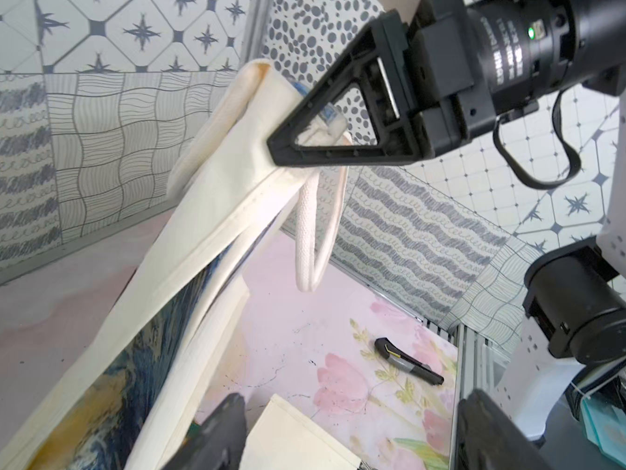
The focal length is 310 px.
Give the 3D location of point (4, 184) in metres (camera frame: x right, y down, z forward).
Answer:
(-0.405, -0.063, 0.479)

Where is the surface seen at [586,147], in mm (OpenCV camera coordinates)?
(487, -146, 497)

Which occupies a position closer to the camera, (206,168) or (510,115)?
(510,115)

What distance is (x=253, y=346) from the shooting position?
0.552m

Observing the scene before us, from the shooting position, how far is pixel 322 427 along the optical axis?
19.25 inches

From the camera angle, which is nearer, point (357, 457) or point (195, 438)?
point (195, 438)

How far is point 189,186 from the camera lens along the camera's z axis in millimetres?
209

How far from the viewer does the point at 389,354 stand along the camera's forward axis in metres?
0.602

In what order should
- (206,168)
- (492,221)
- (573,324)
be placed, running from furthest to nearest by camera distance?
(492,221)
(573,324)
(206,168)

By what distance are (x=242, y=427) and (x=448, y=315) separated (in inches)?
30.77

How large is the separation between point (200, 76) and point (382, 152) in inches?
24.47

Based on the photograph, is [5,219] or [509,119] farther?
[5,219]

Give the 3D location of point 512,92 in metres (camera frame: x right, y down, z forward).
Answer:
(0.099, -0.066, 0.143)

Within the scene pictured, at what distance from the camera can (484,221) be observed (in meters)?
0.634

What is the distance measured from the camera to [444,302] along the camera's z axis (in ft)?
2.501

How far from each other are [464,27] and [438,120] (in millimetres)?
34

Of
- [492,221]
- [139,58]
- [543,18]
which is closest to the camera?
[543,18]

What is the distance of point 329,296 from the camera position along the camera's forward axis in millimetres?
691

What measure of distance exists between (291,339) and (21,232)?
17.08 inches

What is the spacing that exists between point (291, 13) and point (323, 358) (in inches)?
25.51

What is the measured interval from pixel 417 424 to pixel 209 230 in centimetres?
52.4

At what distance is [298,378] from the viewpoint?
21.05 inches

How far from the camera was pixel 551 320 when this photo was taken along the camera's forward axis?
0.279m
